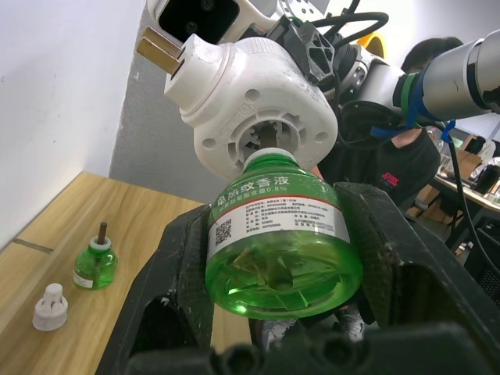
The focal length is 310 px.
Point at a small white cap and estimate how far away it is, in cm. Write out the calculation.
Location: (51, 306)
Endpoints: (47, 331), (56, 282)
Size in pixels = sqrt((56 - 47)**2 + (331 - 282)**2) = 50 px
Real size ~ 4.1 cm
Distance from the camera = focal length * real size / size in pixels = 310 * 4.1 / 50 = 25.4 cm
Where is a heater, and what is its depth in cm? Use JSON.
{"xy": [258, 101], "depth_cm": 11.5}
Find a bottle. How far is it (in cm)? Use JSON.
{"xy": [277, 226], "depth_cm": 7.2}
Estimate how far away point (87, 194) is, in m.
0.457
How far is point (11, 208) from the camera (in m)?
0.338
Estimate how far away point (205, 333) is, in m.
0.074
